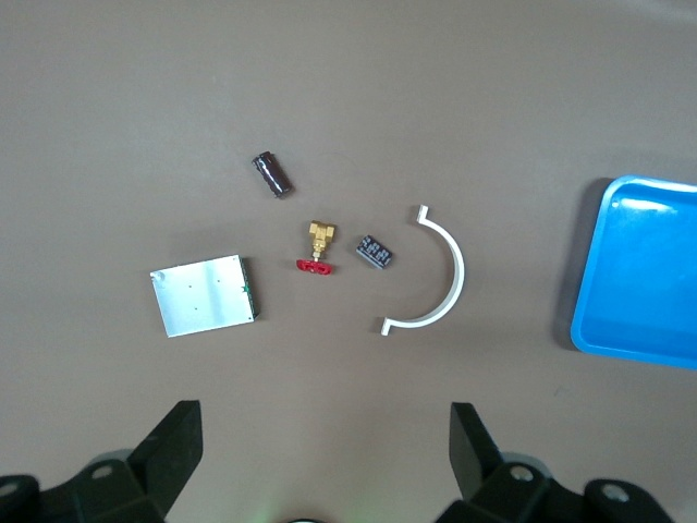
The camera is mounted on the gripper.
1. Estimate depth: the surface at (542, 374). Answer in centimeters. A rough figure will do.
around 66 centimetres
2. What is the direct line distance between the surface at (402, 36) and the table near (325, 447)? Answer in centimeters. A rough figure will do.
around 63 centimetres
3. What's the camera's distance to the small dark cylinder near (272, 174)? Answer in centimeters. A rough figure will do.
around 59 centimetres
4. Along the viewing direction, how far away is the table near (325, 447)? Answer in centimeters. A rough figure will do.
around 68 centimetres
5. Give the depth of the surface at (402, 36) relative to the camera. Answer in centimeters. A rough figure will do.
around 58 centimetres
